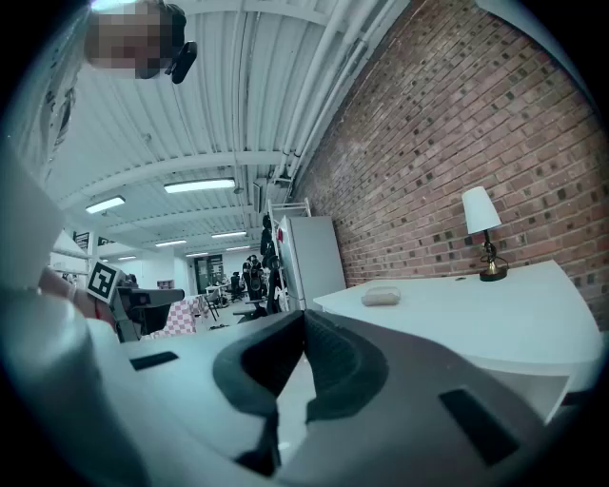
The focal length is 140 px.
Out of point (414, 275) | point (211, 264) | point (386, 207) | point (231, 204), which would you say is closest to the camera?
point (414, 275)

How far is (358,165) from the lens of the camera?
3.823ft

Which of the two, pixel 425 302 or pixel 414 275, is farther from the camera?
pixel 414 275

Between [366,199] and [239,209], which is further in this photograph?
[239,209]

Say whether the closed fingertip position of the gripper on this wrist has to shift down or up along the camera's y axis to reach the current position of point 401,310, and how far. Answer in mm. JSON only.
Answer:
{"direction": "down", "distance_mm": 220}

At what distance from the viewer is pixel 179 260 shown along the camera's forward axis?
3700 mm

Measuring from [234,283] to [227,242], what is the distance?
126.3cm

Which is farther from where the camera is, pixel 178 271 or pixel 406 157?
pixel 178 271

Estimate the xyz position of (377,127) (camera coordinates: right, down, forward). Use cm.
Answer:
(56.8, -88.4, 88.4)

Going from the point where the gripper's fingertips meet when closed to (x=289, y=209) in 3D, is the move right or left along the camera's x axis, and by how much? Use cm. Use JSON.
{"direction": "left", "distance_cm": 21.2}

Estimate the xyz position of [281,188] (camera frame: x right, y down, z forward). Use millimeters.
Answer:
(-450, -990, 2630)

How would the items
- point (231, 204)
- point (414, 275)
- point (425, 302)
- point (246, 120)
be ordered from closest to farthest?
1. point (425, 302)
2. point (414, 275)
3. point (246, 120)
4. point (231, 204)

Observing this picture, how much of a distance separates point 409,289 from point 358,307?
320 mm

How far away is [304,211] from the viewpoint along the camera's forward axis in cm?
215.4

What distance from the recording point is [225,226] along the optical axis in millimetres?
4001

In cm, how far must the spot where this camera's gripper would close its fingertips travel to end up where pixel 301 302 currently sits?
128.1

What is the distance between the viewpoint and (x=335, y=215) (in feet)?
5.322

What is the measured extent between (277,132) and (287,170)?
625 mm

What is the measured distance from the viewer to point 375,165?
3.275 feet

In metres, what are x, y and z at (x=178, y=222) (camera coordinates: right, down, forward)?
(-3.478, -0.511, 3.190)

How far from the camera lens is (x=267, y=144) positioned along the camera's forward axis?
1930mm

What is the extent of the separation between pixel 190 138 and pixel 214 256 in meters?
3.328

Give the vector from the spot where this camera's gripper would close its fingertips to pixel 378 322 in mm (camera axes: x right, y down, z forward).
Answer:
(264, 235, 324)

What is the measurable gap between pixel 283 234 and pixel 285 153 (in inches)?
43.85

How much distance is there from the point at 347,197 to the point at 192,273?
4859 mm

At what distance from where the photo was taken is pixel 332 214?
66.02 inches

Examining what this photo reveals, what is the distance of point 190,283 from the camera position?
12.132ft
